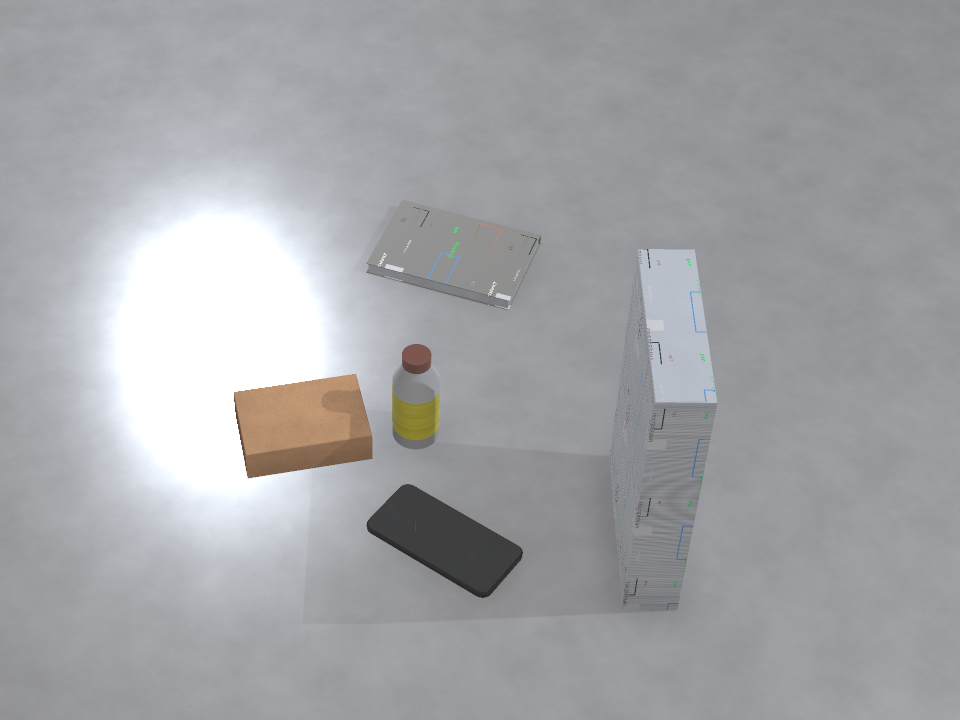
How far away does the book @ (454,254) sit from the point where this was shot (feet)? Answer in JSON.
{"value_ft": 6.8}

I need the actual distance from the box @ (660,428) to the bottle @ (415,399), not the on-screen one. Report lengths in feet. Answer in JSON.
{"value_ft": 1.2}

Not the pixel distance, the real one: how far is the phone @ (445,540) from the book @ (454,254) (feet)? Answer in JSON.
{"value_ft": 1.3}

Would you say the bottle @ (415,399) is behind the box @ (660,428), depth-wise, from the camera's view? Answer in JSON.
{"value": true}

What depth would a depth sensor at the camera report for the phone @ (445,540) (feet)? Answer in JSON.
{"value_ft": 5.8}

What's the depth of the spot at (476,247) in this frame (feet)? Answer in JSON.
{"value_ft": 6.8}

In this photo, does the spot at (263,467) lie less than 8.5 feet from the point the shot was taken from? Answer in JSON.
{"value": true}

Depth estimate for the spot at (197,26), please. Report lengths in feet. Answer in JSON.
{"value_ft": 7.8}

